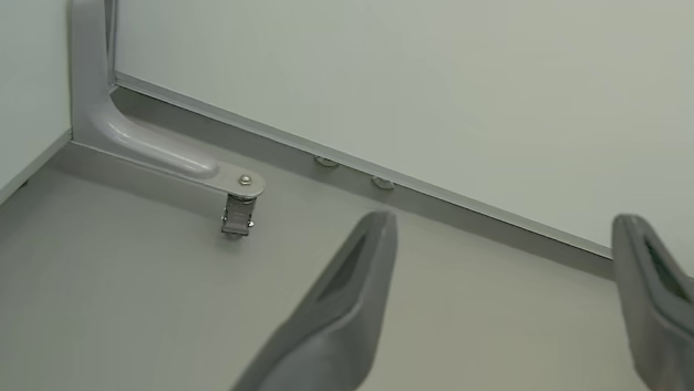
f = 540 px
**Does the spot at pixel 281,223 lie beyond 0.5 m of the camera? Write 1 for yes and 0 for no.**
1

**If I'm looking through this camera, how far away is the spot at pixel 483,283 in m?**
I'd say 0.833 m.

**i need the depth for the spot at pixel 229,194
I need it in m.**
The depth is 0.763 m.

